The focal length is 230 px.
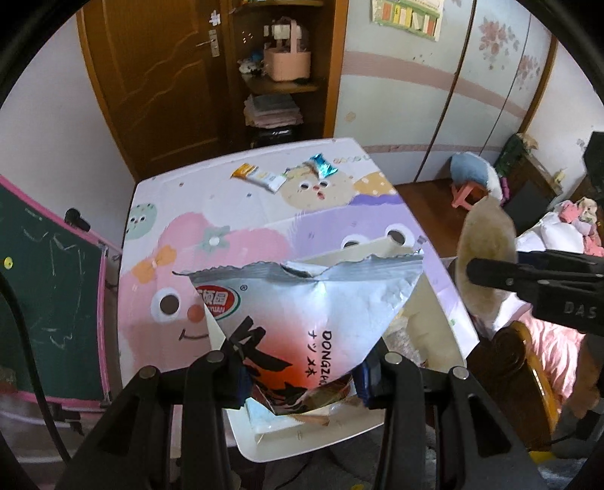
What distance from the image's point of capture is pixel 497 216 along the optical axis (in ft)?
0.35

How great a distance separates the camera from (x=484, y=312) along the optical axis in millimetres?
122

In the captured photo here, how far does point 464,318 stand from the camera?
351mm

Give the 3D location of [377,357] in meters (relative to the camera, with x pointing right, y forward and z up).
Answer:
(0.031, 0.084, -0.041)

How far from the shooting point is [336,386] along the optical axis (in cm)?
9.1

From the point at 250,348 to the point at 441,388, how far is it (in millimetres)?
74

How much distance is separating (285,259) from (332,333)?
1.091ft

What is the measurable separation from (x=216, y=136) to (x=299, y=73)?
81.9cm

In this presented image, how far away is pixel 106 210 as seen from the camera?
0.96m

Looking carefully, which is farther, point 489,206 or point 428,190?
point 428,190

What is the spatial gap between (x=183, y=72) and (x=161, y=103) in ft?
0.79

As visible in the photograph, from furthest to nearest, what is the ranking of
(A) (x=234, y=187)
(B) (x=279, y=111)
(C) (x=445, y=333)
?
(B) (x=279, y=111)
(A) (x=234, y=187)
(C) (x=445, y=333)

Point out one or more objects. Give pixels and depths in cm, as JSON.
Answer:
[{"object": "silver snack bag", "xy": [305, 313], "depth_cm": 7.8}]

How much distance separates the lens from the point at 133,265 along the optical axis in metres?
0.39

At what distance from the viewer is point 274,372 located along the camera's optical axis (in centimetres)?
8.1

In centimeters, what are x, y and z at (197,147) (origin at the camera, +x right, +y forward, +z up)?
(-71.9, 138.9, 76.2)

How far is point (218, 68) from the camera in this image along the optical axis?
3.168ft

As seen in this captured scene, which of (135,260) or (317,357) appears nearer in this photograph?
(317,357)
